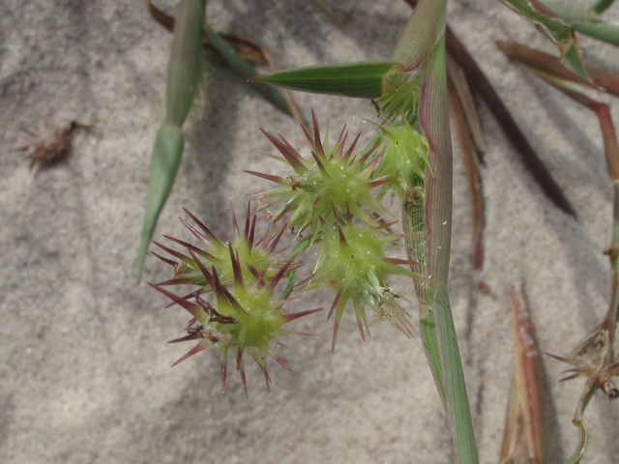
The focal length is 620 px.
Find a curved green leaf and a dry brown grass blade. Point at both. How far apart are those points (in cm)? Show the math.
Curved green leaf: at (161, 182), depth ≈ 4.9 cm
Dry brown grass blade: at (468, 160), depth ≈ 5.7 cm
Difference across the image ≈ 2.6 cm
Depth difference = 5.7 - 4.9 = 0.8 cm
Distance = sqrt(difference across the image^2 + depth difference^2) = sqrt(2.6^2 + 0.8^2) = 2.7 cm
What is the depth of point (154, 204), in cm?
4.7
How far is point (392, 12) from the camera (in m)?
0.059
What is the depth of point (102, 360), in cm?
5.4
